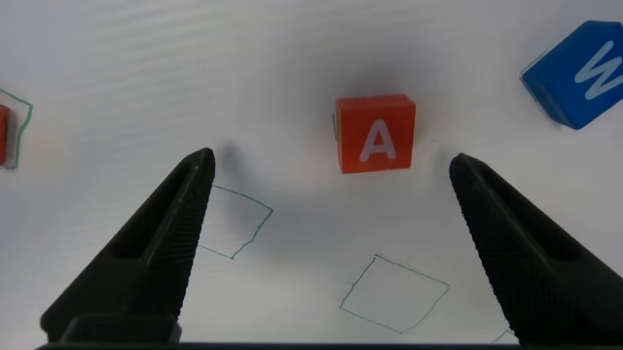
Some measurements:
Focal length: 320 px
Width of the block please. Tell me briefly. Just about 2.9 centimeters.
I'd like the distance from the camera to the block. Answer in a sentence. It's 12.1 centimeters away.
